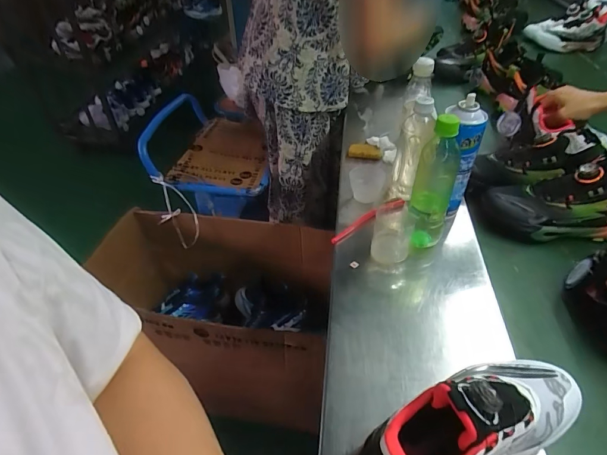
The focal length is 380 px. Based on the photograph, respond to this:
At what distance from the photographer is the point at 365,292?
56.9 cm

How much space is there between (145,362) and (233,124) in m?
1.089

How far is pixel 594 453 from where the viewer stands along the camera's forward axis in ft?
1.322

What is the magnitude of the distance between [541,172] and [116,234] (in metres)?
1.075

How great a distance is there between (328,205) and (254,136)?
1.194 ft

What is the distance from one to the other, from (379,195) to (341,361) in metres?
0.348

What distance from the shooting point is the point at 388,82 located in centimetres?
112.3

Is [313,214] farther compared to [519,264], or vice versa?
[313,214]

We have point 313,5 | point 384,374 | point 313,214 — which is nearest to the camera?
point 384,374

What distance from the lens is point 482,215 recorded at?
0.685m

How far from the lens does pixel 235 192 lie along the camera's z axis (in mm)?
1044

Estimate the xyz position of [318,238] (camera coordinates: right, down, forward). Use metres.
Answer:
(0.040, 0.030, 1.039)

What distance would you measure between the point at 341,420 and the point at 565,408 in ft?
0.744

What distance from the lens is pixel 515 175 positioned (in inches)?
26.71

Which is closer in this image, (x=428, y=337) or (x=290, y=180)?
(x=428, y=337)

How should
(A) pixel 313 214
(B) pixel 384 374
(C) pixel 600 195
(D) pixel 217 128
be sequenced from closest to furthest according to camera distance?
(B) pixel 384 374
(C) pixel 600 195
(A) pixel 313 214
(D) pixel 217 128

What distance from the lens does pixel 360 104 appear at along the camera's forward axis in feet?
3.524

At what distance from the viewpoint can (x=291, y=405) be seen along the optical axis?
948 millimetres

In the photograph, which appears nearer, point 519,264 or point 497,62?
point 519,264

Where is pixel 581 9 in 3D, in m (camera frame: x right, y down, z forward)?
(1.015, -0.792, 1.382)

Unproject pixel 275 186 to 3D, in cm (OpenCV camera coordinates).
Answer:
(-8.7, -12.9, 123.1)

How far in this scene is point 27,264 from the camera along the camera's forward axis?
9.79 inches

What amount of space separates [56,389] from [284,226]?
816 millimetres
